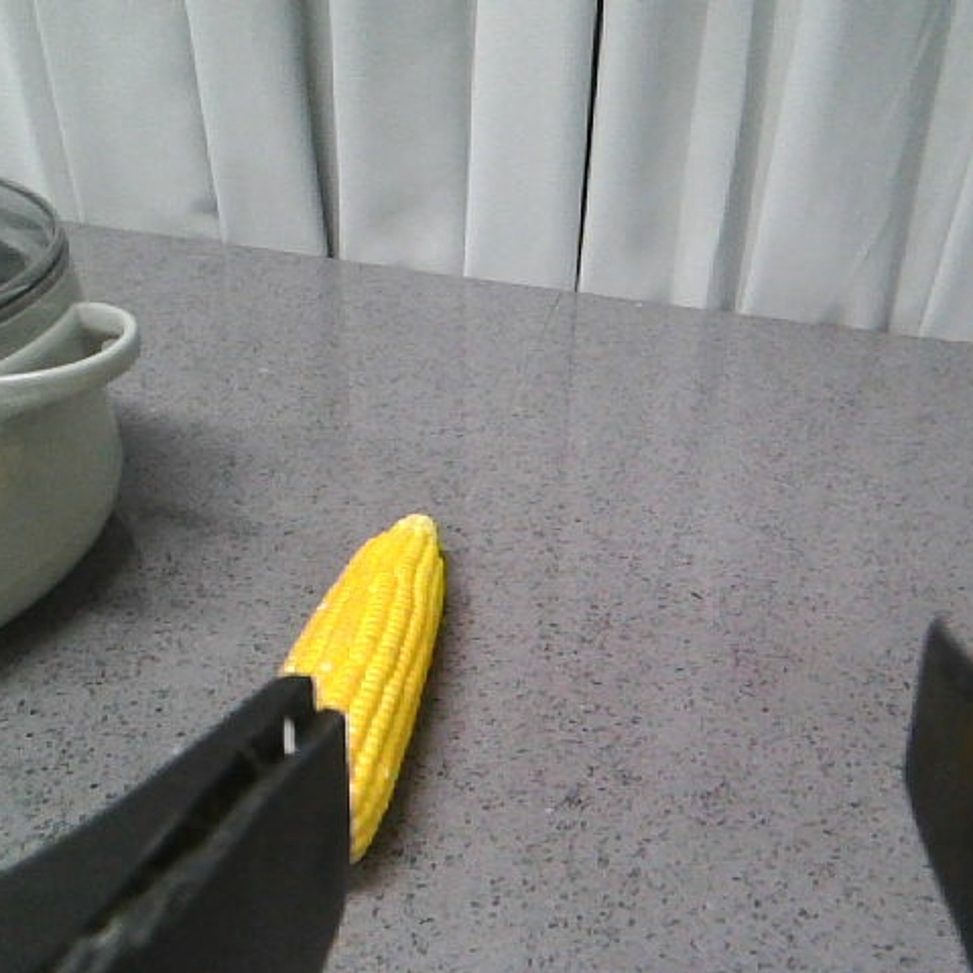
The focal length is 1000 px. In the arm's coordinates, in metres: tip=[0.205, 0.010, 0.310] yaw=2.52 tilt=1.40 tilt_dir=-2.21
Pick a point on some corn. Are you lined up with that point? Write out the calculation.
Corn: pixel (372, 661)
Where the gripper would land if lowered vertically: below the picture
Gap right in the picture ≈ -0.076 m
Gap up in the picture ≈ 0.187 m
Picture right, in the arm's axes = (cos(yaw), sin(yaw)) = (cos(2.52), sin(2.52)) = (-0.813, 0.582)
Picture up, in the arm's axes = (-sin(yaw), cos(yaw)) = (-0.582, -0.813)
Move = gap right × picture right + gap up × picture up = -0.076 × (-0.813, 0.582) + 0.187 × (-0.582, -0.813) = (-0.047, -0.196) m
Goal = tip + move = (0.205, 0.010) + (-0.047, -0.196) = (0.158, -0.186) m
Length of the move = √((-0.047)² + (-0.196)²) = 0.202 m
Lined up (within 0.02 m)? 0.202 ≥ 0.02, so no
